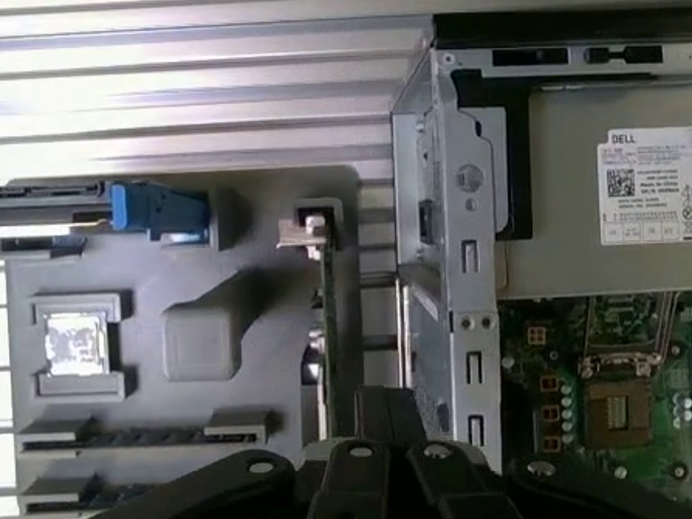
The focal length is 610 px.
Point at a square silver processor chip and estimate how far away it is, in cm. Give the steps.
Position in the image: (75, 335)
Opposite edges: (45, 346), (107, 341)
Size in the image = √((107 - 45)² + (346 - 341)²) = 62 px
Actual size ≈ 3.6 cm
Distance = focal length × actual size / size in the image = 610 × 3.6 / 62 = 35.4 cm
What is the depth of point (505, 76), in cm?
21.2
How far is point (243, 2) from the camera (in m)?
0.376
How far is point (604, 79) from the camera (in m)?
0.219
